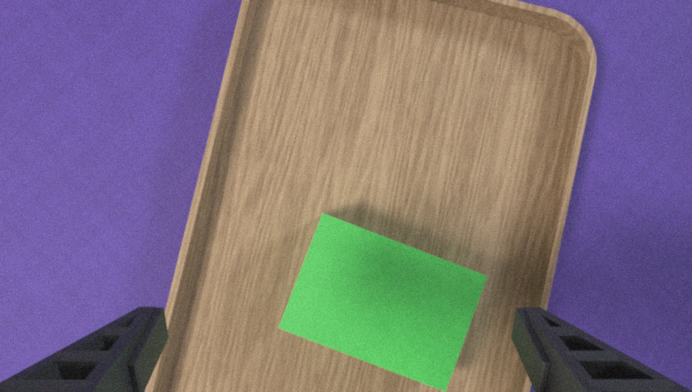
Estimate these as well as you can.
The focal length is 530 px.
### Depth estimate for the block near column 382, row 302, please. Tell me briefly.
That's 23.2 cm.

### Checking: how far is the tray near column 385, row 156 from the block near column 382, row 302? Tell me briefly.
About 7.4 cm.

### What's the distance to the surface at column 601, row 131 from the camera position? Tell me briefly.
I'd say 27.0 cm.

